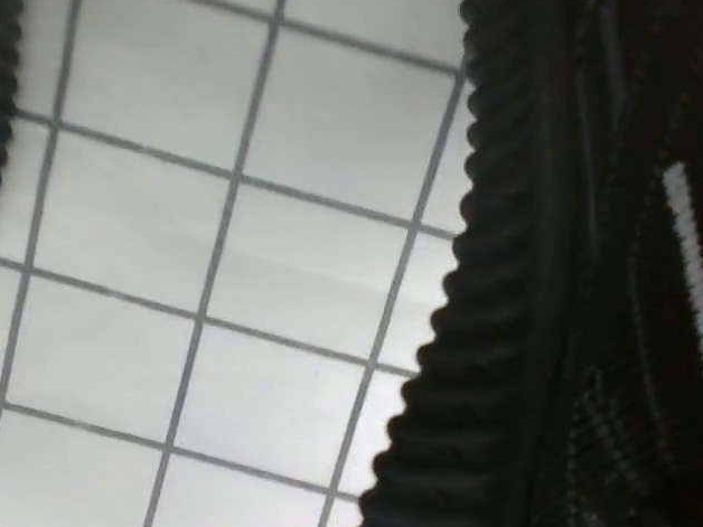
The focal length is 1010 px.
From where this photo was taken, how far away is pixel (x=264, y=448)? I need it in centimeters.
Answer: about 27.8 centimeters
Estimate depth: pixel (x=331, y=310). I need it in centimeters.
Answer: about 26.8 centimeters
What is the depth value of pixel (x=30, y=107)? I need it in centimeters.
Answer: about 25.7 centimeters
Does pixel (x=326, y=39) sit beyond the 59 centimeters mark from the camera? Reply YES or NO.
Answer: NO
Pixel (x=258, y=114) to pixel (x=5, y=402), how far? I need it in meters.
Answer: about 0.107 meters
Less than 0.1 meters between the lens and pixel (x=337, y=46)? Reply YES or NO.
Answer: NO
